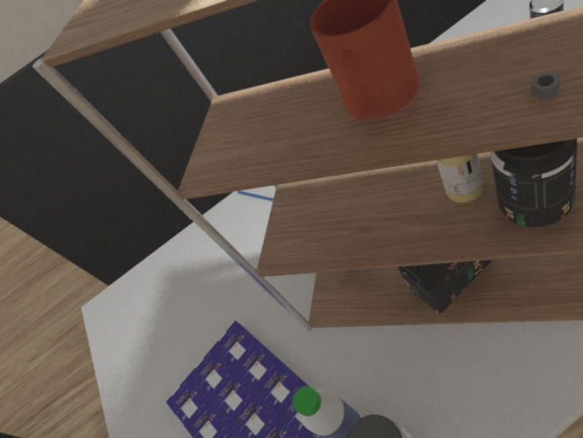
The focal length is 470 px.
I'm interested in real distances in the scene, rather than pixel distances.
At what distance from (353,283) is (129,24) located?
52.7 cm

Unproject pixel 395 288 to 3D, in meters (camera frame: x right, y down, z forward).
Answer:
(0.162, 0.107, 0.726)

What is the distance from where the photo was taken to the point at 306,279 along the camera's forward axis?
0.817 meters

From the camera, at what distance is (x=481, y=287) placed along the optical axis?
66.5 centimetres

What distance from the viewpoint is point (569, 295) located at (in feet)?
1.987

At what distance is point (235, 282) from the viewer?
0.882 meters

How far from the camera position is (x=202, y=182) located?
50.1 cm

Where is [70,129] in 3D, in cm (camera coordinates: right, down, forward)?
(-44.0, -18.0, 98.6)

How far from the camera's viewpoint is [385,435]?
0.504 metres

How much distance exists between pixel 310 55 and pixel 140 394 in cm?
80.5

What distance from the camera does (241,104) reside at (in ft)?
1.817

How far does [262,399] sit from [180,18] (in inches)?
21.98

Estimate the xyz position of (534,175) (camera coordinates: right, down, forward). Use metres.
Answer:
(0.227, -0.041, 0.426)

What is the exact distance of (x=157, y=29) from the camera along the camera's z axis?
33.5 centimetres

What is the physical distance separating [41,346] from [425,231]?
1.911 metres

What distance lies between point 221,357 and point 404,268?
0.340m

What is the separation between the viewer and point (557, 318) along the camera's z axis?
59.7 centimetres
